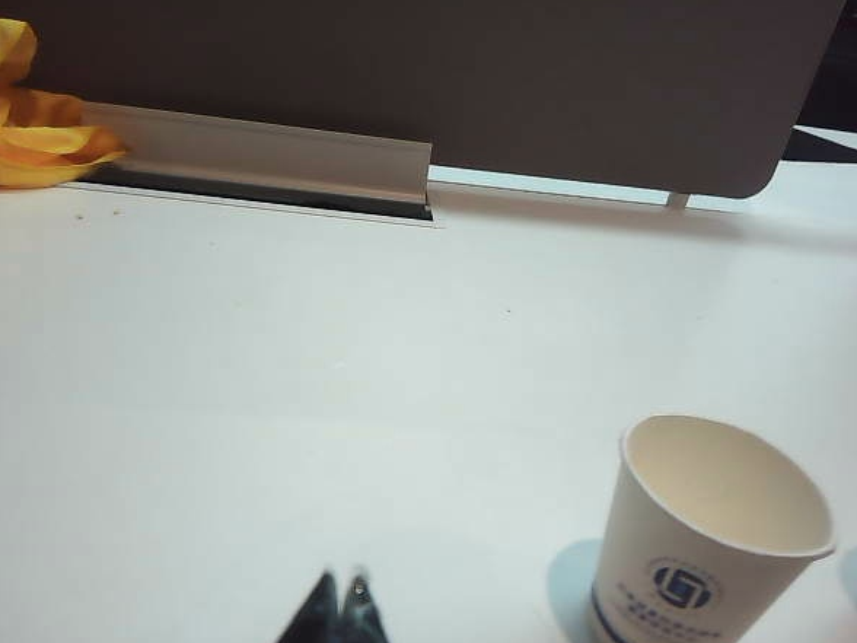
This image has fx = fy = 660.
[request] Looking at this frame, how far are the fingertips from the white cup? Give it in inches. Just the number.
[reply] 9.2
